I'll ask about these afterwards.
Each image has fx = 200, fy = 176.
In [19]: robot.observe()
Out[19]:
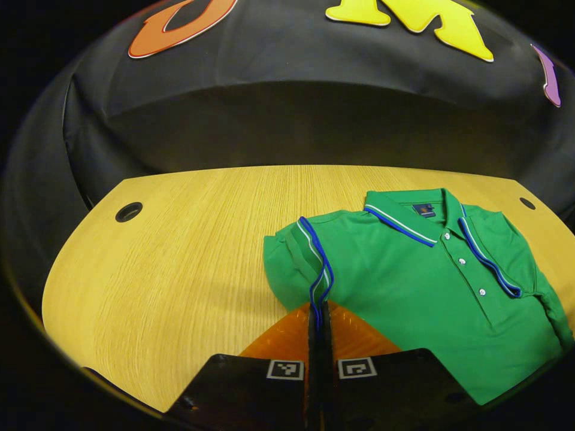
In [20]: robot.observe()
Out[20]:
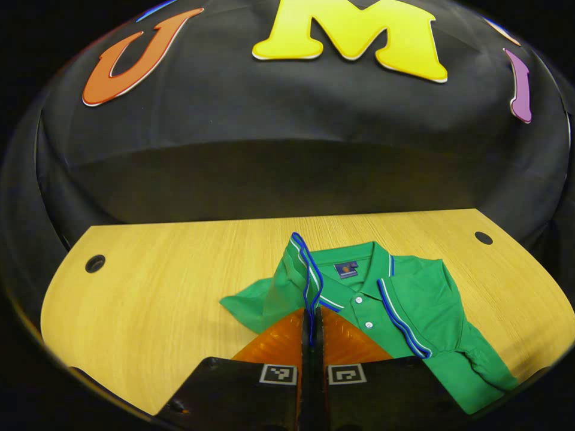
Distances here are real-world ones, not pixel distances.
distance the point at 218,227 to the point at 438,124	46.1 cm.
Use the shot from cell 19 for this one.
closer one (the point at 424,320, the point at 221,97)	The point at 424,320.
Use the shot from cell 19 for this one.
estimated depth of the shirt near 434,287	13.2 cm.
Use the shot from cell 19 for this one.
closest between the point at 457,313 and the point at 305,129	The point at 457,313.
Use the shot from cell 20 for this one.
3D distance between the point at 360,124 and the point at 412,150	12.0 cm.
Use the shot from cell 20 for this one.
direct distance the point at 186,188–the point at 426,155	43.8 cm.
